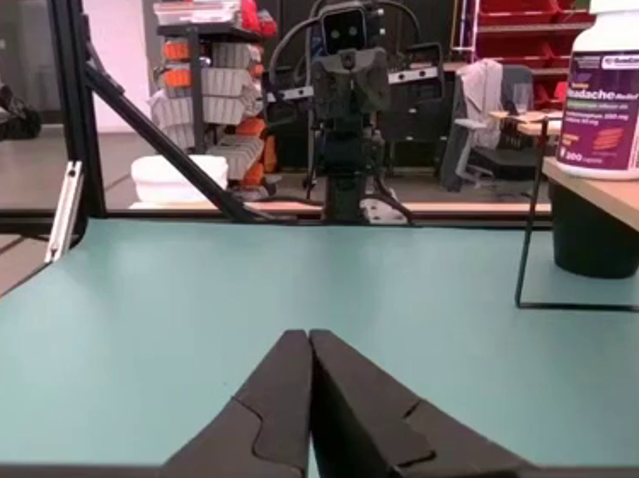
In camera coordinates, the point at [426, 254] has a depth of 68.6 cm.
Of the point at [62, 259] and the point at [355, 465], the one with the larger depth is the point at [62, 259].
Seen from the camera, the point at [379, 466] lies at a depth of 6.2 cm.
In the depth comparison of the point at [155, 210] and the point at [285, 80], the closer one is the point at [285, 80].
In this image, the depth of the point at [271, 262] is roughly 64.5 cm.
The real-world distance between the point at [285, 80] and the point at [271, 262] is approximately 20.5 cm.
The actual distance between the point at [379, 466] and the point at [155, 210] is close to 79.1 cm.
